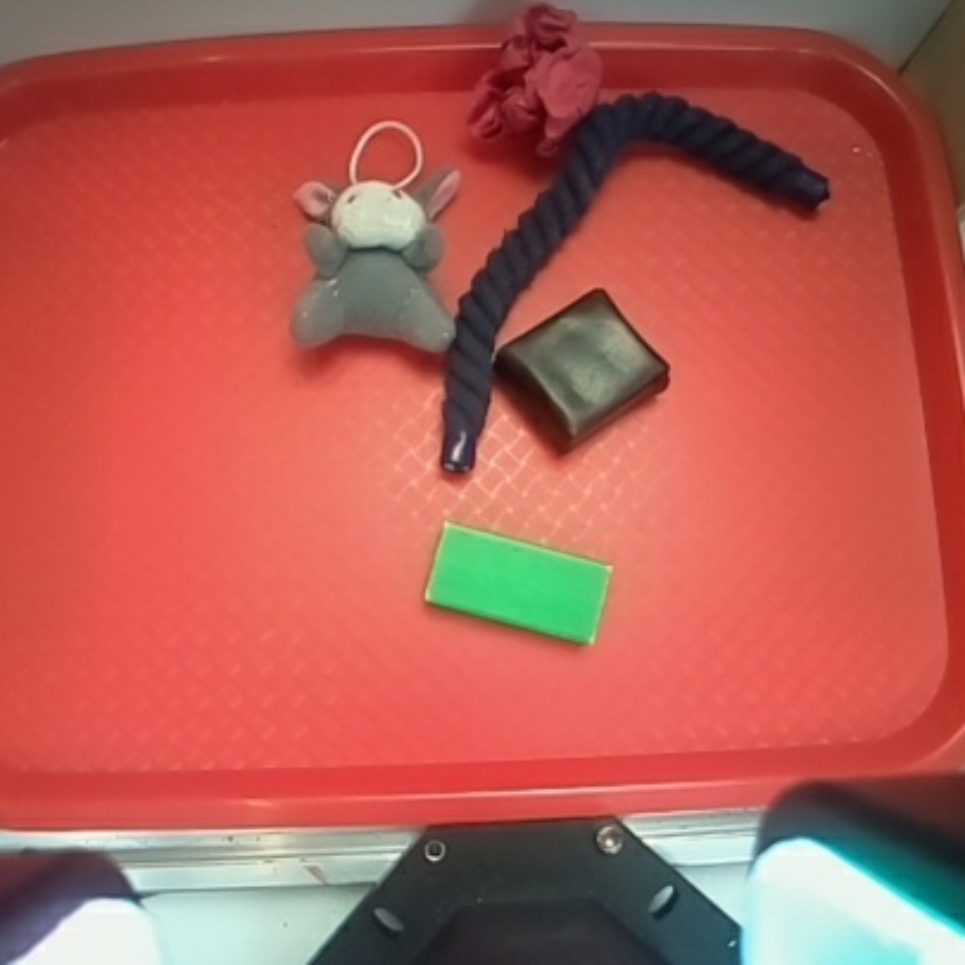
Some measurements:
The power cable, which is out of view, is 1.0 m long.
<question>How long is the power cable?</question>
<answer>The power cable is 1.0 m long.</answer>
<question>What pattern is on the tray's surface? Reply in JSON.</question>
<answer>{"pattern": "woven crisscross texture"}</answer>
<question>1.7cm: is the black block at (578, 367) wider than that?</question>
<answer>Yep.</answer>
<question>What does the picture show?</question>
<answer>A red tray holds a grey plush animal, a dark blue twisted rope, a crumpled dark pink fabric-like item, a black square item and a green block, with part of a gripper at the bottom edge.</answer>
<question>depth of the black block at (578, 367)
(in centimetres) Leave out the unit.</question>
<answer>27.4</answer>
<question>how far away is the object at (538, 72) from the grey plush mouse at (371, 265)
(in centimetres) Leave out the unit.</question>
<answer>9.3</answer>
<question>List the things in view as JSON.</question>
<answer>["red tray", "grey plush animal with a loop", "dark blue twisted rope", "crumpled dark pink fabric-like item", "black square item", "green rectangular block", "black gripper parts"]</answer>
